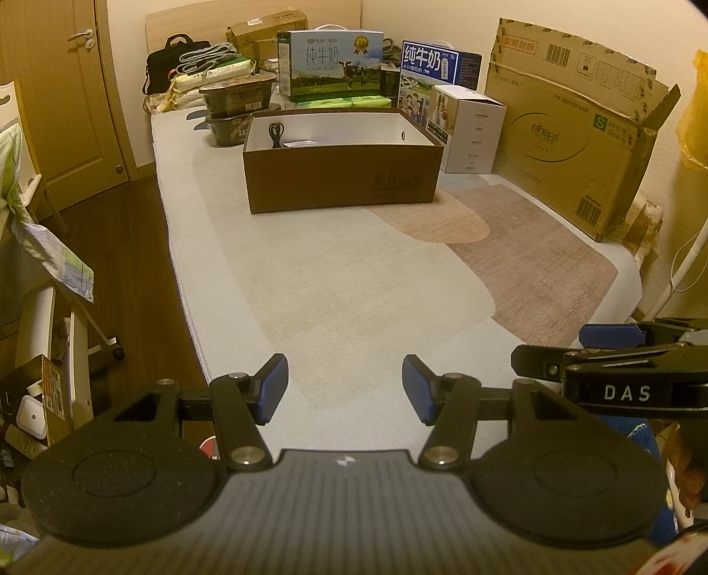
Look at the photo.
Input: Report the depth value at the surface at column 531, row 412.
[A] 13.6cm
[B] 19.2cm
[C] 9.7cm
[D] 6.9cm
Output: [D]
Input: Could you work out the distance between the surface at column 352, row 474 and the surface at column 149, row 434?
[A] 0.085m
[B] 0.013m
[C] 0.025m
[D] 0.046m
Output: [D]
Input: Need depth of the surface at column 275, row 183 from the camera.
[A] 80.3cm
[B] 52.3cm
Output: [B]
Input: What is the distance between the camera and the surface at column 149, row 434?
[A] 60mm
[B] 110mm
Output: [A]
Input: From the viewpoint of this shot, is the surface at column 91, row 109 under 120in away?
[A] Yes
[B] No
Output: [A]
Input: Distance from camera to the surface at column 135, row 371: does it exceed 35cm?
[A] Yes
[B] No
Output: [A]
